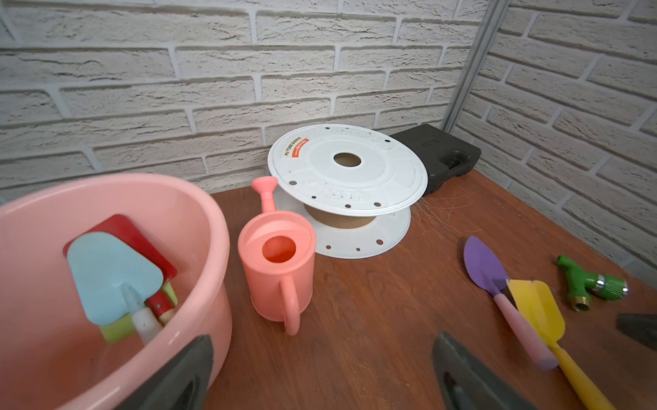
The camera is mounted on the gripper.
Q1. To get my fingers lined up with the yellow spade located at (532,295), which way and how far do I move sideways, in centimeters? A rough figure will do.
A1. My estimate is 33 cm right.

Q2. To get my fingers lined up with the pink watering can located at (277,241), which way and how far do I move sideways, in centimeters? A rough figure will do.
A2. My estimate is 6 cm left.

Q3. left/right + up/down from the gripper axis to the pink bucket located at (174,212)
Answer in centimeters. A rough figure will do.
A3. The gripper should go 16 cm left and 3 cm down.

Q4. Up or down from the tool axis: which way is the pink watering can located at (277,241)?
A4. It's down in the gripper's frame.

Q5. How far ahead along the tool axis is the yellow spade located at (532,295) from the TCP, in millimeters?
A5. 209 mm.

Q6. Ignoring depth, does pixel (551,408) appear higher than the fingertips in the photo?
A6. No.

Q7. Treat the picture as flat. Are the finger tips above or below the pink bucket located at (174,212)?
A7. In the picture, the finger tips are below the pink bucket located at (174,212).

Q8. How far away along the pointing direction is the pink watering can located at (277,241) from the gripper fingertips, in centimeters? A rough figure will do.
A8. Around 18 cm forward.

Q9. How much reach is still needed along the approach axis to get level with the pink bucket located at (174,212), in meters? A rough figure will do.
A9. 0.17 m from the fingertips.

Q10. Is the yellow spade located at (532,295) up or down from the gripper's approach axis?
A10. The gripper should go down.

